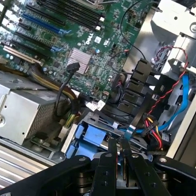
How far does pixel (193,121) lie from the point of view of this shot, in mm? Roughly 205 mm.
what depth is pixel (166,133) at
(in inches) Roughly 9.7 in.
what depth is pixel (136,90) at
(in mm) Roughly 282 mm.
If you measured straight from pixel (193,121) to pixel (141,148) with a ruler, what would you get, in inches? Roughly 3.2 in.
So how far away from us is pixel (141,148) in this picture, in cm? Roughly 22.6 cm.
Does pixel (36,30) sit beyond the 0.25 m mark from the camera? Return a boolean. True
